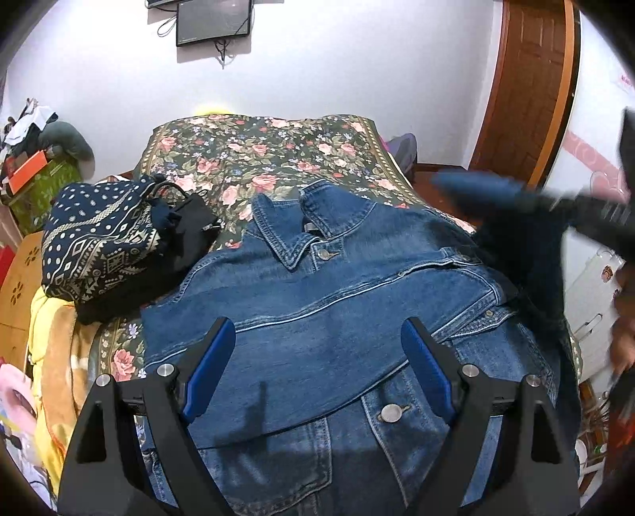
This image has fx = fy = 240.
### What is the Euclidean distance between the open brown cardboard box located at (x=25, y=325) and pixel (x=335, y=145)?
I can't tell, because I don't see any open brown cardboard box.

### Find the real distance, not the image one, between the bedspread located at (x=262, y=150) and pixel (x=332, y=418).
approx 61.9cm

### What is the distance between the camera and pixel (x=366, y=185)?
It's roughly 58.0cm from the lens.

